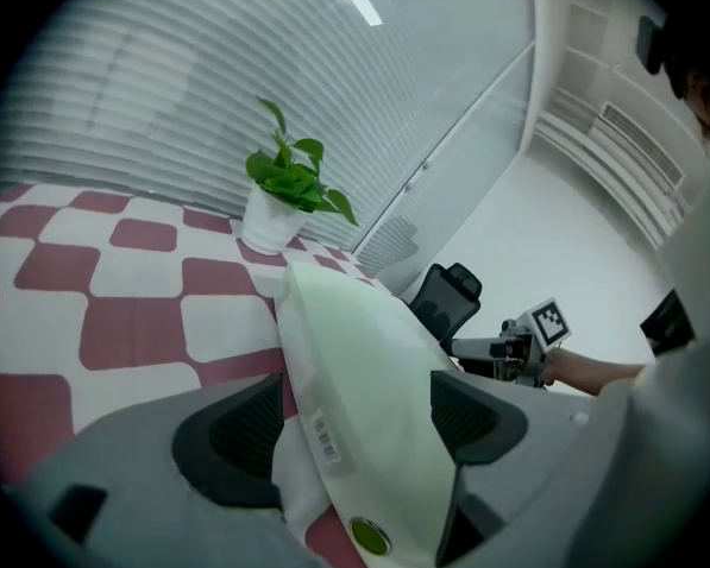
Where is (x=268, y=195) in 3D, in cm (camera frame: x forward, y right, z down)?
(22.2, -12.0, -12.3)

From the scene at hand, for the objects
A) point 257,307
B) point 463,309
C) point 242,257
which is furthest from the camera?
point 463,309

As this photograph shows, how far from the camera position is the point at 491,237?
138.6 centimetres

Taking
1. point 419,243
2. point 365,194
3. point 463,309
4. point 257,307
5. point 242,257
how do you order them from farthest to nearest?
1. point 463,309
2. point 419,243
3. point 365,194
4. point 242,257
5. point 257,307

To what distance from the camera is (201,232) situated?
0.725 feet

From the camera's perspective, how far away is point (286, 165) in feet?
0.75

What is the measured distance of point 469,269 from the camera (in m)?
1.48

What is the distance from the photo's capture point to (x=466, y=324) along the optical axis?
4.882 feet

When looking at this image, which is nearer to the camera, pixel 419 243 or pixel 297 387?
pixel 297 387

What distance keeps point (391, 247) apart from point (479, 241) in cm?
110.5

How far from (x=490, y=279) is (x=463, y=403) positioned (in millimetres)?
1794

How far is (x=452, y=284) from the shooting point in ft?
4.33

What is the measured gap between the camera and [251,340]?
156 millimetres

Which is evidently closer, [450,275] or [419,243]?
[419,243]

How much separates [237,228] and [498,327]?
194.2 cm

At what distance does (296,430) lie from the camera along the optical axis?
114mm

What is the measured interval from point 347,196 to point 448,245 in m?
1.38

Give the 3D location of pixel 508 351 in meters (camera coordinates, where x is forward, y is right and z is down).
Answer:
(0.187, 0.207, 0.090)

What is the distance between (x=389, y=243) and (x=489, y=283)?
3.927 feet

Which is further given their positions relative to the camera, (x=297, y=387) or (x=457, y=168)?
(x=457, y=168)

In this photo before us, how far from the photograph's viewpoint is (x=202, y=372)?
0.341ft

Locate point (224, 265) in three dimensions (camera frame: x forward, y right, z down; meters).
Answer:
(0.207, -0.172, -0.025)

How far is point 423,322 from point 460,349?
1210 mm
